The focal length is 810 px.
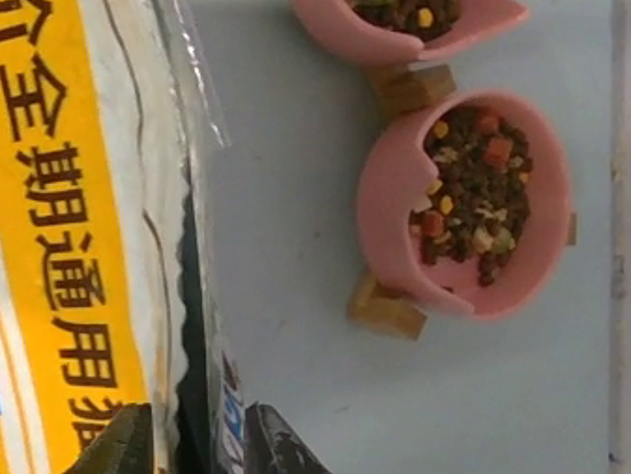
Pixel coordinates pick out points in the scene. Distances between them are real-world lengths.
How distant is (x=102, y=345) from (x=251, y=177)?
291mm

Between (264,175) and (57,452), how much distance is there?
0.967 ft

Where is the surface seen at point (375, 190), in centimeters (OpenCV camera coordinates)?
(3.0, -2.4, 45.3)

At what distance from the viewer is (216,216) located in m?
0.434

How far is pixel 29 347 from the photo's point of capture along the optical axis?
0.166m

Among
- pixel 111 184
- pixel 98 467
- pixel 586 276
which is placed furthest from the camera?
pixel 586 276

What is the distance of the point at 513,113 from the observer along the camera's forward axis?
485 millimetres

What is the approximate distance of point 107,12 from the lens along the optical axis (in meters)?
0.143

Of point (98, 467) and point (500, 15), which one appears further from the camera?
point (500, 15)

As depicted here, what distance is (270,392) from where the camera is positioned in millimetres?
454

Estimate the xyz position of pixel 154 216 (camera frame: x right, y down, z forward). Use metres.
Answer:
(-0.030, -0.004, 0.146)

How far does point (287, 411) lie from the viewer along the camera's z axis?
1.514 feet

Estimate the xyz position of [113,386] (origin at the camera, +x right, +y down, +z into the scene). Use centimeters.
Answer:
(-4.2, 3.1, 16.1)

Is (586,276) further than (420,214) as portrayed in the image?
Yes

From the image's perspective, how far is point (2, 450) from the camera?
17.4 cm

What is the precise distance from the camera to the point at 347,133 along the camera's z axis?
18.93 inches

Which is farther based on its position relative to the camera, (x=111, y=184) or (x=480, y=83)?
(x=480, y=83)

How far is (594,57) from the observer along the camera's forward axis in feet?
1.967

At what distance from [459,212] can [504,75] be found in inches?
4.71

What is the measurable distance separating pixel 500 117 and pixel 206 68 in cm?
17.5

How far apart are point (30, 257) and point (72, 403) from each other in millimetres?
32

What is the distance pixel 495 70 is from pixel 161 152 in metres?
0.434

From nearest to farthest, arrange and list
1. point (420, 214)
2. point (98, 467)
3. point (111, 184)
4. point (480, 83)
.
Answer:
point (98, 467), point (111, 184), point (420, 214), point (480, 83)
